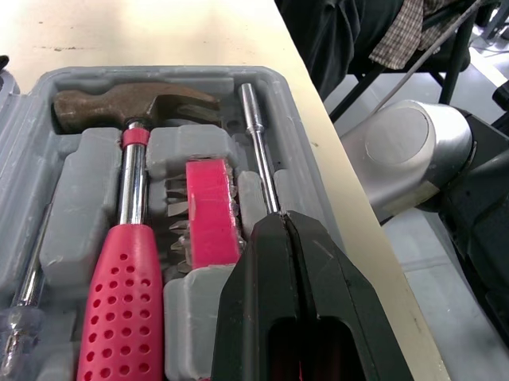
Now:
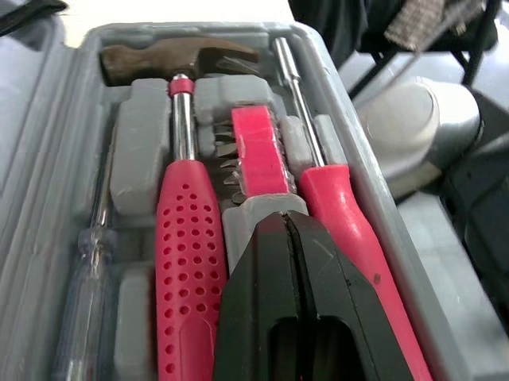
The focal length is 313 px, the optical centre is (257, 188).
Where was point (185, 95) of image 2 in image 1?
[138, 147]
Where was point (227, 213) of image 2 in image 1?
[168, 286]
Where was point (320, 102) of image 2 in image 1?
[283, 154]
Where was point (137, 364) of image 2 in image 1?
out of view
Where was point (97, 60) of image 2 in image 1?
[47, 107]
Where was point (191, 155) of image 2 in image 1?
[136, 216]
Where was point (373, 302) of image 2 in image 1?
on the gripper
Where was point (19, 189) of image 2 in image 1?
out of view
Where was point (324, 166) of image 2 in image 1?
hidden
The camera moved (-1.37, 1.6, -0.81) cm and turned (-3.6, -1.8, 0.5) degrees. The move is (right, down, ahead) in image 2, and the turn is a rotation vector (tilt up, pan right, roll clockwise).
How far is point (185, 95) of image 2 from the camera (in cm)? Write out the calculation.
Match in image 1: (138, 147)
Lens distortion: small
Without the rotation = (138, 147) rotated by (3.6, 1.8, -0.5) degrees = (148, 128)
Shift in x = 148 - 185 = -37 px
Pixels from centre = 148 - 257 = -109 px
Depth = (focal length * move right - pixels from centre * move ahead) / shift = (313 * (-1.37) - (-109) * (-0.81)) / (-37) = (-428.81 - 88.29) / (-37) = -517.1 / (-37) = 14.0 cm
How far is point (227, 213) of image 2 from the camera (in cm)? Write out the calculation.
Match in image 1: (168, 286)
Lens distortion: small
Without the rotation = (168, 286) rotated by (3.6, 1.8, -0.5) degrees = (181, 265)
Shift in y = 265 - 213 = 52 px
Pixels from centre = 265 - 188 = 77 px
Depth = (focal length * move down - pixels from centre * move ahead) / shift = (313 * 1.6 - 77 * (-0.81)) / 52 = (500.8 - (-62.37)) / 52 = 563.17 / 52 = 10.8 cm
